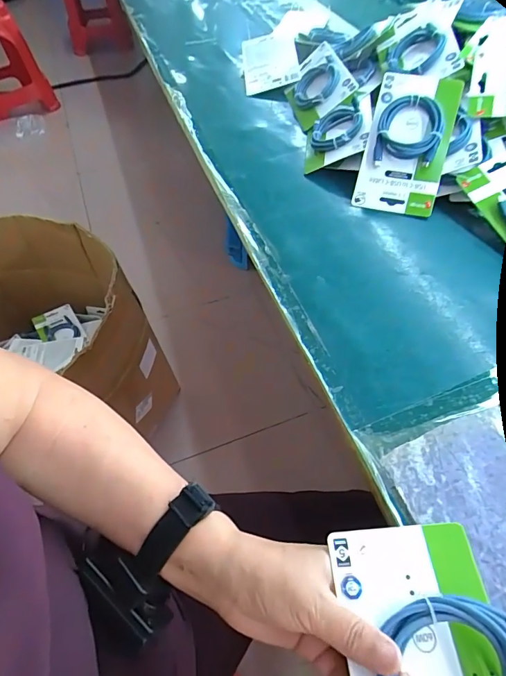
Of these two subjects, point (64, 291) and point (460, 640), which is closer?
point (460, 640)

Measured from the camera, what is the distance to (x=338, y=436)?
1.068 meters

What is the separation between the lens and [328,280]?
45.7 centimetres

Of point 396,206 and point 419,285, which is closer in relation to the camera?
point 419,285

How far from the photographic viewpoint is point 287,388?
46.98 inches

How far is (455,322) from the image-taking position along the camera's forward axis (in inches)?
16.16

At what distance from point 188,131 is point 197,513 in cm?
59.9

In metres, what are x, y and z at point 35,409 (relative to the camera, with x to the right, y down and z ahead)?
(-0.160, 0.053, 0.295)

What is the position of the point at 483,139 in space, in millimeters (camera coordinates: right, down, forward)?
(287, -247, 502)

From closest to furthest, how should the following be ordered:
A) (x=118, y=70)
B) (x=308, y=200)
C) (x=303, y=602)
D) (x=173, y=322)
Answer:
(x=303, y=602)
(x=308, y=200)
(x=173, y=322)
(x=118, y=70)

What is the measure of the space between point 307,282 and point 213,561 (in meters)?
0.293

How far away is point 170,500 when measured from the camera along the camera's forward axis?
0.944 ft

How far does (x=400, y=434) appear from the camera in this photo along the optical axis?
343mm

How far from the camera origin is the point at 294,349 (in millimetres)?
1221

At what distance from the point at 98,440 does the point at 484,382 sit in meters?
0.334

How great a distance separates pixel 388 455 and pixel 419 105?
44.2cm

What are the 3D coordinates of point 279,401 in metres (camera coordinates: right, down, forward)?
(0.078, 0.185, 1.177)

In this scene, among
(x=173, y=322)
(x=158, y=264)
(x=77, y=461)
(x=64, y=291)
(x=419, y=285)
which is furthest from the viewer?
(x=158, y=264)

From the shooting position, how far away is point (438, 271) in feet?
1.481

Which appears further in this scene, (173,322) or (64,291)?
(173,322)

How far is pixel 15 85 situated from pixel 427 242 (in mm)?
2592

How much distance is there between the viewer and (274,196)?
1.813 ft

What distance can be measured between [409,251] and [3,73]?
2654 millimetres
